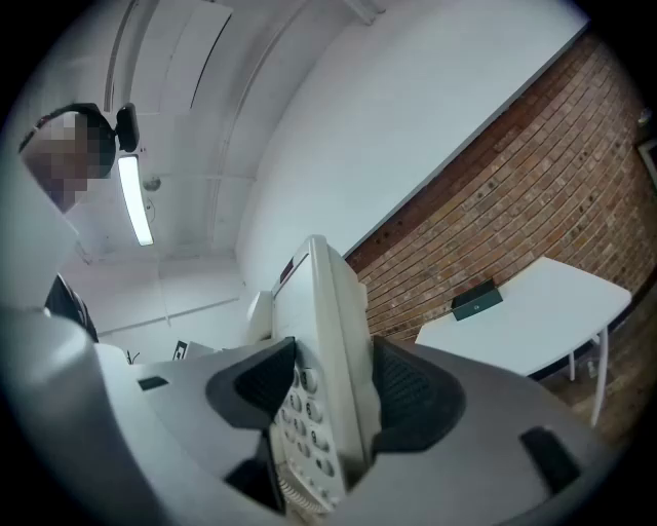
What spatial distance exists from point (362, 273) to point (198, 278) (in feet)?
8.79

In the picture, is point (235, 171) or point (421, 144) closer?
point (421, 144)

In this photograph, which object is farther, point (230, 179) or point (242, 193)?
point (242, 193)

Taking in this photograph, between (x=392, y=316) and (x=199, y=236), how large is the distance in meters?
2.97

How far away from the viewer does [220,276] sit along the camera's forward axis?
2443 millimetres

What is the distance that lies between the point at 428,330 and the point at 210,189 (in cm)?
271.1

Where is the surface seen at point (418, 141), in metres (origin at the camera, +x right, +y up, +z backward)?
(0.460, 0.646, -0.622)

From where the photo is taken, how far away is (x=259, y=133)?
4.520 feet

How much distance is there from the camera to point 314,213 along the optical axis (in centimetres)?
120.3

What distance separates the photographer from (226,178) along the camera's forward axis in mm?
1598

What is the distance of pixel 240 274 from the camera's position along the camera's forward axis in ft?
8.89

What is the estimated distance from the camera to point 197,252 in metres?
2.30

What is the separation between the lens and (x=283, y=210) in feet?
4.87

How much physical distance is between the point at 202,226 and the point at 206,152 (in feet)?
3.94

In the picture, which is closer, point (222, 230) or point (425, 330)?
point (425, 330)

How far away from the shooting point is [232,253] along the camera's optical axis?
9.132ft

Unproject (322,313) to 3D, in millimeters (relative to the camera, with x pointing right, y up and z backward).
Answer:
(-4, -29, -88)
